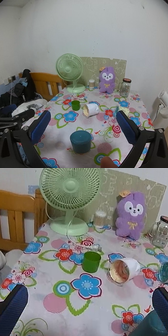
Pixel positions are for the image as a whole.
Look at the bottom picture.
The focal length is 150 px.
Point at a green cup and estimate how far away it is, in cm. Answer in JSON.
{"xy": [91, 261], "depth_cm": 42.5}
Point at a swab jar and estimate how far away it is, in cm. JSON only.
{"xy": [99, 219], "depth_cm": 71.4}
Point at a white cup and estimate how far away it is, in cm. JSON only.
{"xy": [123, 269], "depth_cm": 45.2}
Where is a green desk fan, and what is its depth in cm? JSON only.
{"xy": [70, 194], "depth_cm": 49.5}
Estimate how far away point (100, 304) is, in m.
0.347
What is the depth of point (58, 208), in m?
0.551
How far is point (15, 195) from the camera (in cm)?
66.8
